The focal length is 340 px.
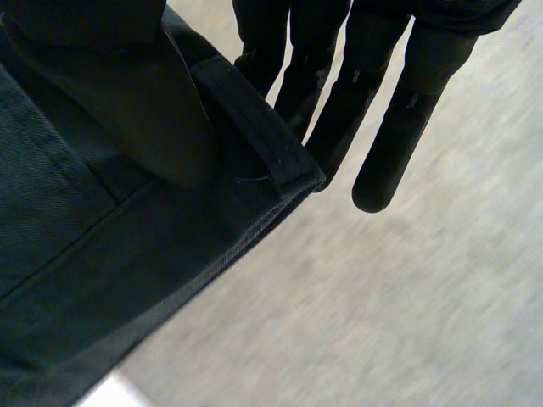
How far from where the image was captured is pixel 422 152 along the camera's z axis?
0.67m

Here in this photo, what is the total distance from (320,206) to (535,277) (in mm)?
407

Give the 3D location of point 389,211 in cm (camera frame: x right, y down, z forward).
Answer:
(23.5, 2.1, 65.2)

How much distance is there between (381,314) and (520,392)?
255 mm

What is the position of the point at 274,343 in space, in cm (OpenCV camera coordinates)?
(1.1, 27.0, 62.8)

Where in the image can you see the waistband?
(255,136)

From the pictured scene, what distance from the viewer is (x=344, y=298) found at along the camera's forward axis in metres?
0.63

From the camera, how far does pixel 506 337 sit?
0.58 m

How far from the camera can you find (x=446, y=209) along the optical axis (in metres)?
0.64

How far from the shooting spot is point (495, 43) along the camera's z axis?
691 millimetres

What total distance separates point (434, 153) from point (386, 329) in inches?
14.07

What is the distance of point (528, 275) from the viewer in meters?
0.60

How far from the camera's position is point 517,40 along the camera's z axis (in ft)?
2.24

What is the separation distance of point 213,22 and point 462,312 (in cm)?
80.7

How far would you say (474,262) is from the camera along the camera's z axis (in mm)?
614
